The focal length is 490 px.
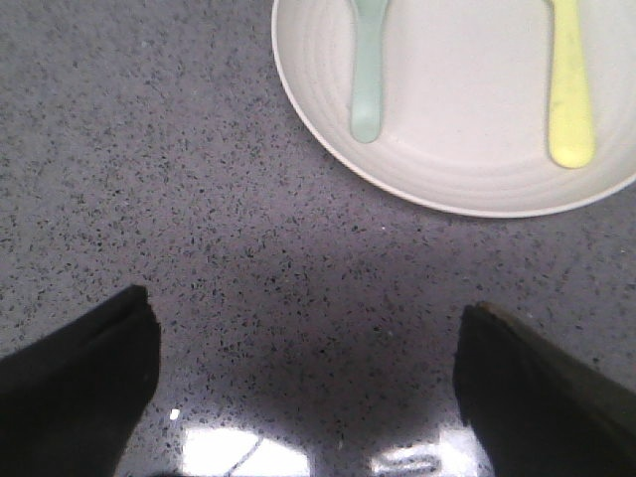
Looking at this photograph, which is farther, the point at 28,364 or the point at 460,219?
the point at 460,219

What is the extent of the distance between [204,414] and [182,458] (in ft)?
0.067

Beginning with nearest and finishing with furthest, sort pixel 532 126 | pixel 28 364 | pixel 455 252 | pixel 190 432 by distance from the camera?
pixel 28 364 < pixel 190 432 < pixel 455 252 < pixel 532 126

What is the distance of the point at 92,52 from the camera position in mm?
305

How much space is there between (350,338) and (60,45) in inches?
9.96

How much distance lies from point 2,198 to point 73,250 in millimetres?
55

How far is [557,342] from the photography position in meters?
0.234

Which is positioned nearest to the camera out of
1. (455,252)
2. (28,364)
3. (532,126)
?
(28,364)

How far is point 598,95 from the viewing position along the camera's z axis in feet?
0.898

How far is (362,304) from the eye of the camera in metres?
0.244

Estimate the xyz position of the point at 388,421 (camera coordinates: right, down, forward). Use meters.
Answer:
(0.032, 0.094, 0.225)

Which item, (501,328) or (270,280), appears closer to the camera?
(501,328)

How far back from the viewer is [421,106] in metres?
0.278

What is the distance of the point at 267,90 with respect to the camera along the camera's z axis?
0.951 ft

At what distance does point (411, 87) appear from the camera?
282mm

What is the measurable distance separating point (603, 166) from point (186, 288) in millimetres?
222

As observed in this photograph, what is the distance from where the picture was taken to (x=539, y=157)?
0.264m

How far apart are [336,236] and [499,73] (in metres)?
0.136

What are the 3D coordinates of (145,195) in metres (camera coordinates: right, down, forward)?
(-0.096, -0.012, 0.270)

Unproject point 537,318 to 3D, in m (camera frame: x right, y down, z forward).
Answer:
(0.106, 0.049, 0.238)

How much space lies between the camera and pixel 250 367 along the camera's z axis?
0.237m

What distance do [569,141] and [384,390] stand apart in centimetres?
15.9

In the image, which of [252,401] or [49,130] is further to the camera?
[49,130]
